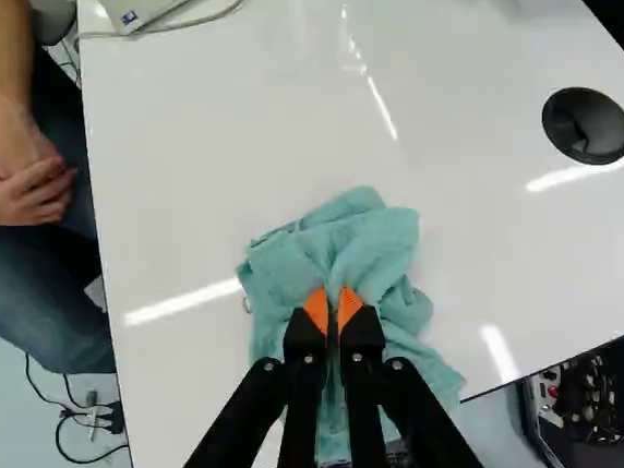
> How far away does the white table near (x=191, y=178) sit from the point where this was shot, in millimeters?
The camera is 283 millimeters from the white table near (x=191, y=178).
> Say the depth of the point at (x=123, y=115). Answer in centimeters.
Approximately 32 centimeters.
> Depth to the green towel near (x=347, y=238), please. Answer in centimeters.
21 centimeters.
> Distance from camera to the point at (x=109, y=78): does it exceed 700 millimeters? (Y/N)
N
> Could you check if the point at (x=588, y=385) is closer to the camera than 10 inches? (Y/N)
N
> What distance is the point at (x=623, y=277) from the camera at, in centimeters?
That's 20 centimeters.
